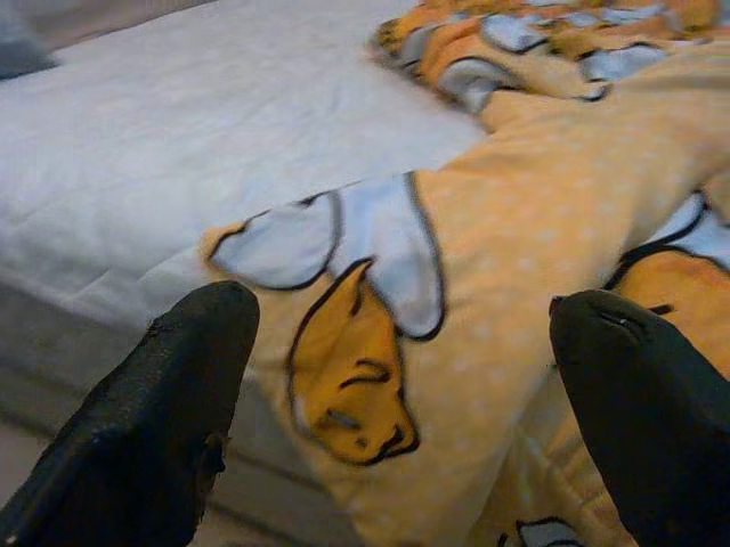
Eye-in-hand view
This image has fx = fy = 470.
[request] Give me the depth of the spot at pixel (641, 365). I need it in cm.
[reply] 7.1
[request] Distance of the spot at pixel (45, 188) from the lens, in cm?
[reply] 54.1
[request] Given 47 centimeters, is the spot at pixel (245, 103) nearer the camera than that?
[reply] No.
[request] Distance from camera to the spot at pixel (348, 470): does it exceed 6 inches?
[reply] Yes.
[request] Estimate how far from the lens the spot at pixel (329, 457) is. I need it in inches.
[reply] 14.8
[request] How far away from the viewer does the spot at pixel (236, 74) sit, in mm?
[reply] 778
